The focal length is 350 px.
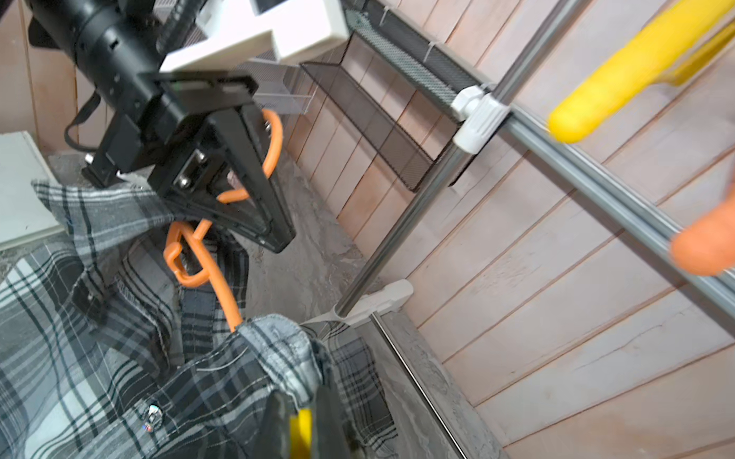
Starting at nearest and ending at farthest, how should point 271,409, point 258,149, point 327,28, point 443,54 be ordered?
point 271,409 → point 327,28 → point 258,149 → point 443,54

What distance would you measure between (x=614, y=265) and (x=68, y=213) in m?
0.596

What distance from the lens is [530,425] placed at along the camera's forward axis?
62.2 centimetres

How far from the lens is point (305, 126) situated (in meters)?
0.887

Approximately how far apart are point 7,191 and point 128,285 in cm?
47.7

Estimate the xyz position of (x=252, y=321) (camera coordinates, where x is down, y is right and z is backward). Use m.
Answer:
(0.042, -0.058, -0.169)

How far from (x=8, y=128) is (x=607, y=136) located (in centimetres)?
93.5

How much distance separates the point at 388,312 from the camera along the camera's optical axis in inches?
27.67

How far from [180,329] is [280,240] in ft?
0.296

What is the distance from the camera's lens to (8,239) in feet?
1.334

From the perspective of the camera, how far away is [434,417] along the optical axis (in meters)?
0.573

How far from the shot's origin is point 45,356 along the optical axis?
21.1 centimetres

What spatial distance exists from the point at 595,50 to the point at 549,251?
255 mm

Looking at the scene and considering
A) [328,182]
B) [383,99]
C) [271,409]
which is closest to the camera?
[271,409]

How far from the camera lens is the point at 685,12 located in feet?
0.495

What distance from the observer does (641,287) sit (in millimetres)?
513

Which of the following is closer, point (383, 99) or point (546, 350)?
point (546, 350)

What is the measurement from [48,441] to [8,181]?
0.488m

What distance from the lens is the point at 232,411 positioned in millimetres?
166

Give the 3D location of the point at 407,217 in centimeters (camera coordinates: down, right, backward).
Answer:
(-1.5, 4.3, -44.4)

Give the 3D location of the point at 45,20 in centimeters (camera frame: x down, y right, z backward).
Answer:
(-10.5, -17.3, -15.5)

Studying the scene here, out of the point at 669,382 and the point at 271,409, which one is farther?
the point at 669,382

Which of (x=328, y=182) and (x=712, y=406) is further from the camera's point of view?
(x=328, y=182)
